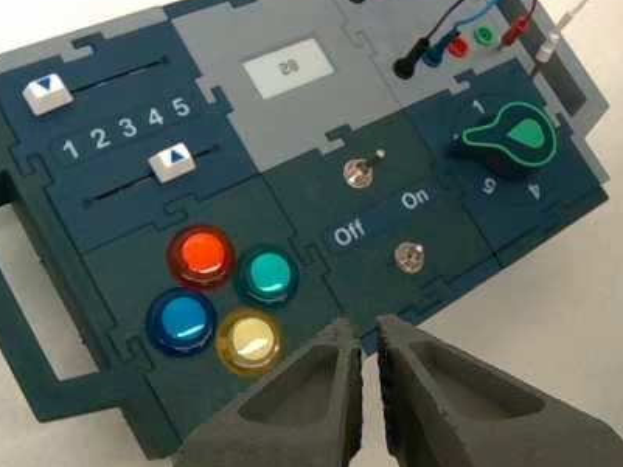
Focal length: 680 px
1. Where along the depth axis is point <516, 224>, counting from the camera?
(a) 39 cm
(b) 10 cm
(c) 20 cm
a
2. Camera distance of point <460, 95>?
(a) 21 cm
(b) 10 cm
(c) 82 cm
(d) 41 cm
d
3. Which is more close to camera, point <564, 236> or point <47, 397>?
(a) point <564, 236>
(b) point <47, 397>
b
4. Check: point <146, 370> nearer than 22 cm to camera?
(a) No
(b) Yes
a
